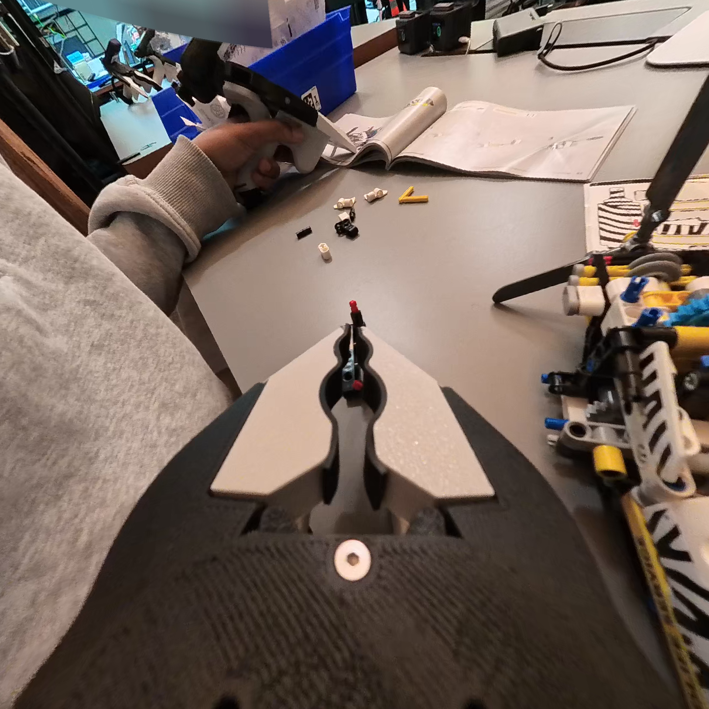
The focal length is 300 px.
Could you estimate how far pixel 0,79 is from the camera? 511mm
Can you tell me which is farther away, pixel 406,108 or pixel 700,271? Pixel 406,108
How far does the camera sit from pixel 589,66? 342mm
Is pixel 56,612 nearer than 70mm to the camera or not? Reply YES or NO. NO
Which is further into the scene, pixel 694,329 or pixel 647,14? Pixel 647,14
